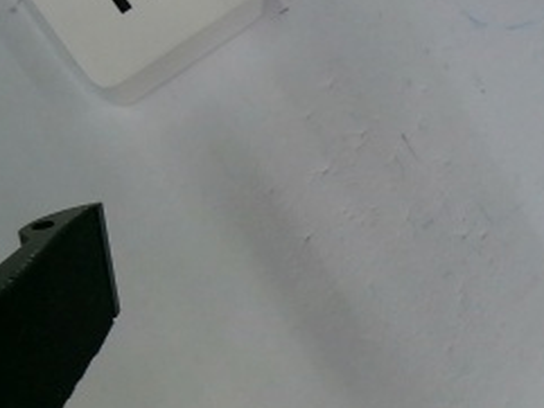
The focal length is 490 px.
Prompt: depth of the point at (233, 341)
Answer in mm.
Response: About 233 mm.

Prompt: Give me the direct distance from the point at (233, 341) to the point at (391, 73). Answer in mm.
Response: About 153 mm.

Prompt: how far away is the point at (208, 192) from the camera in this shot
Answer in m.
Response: About 0.235 m.

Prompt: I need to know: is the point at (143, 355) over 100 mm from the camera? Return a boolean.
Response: True

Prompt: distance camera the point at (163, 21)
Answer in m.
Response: About 0.208 m.

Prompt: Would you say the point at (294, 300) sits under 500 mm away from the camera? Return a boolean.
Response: True

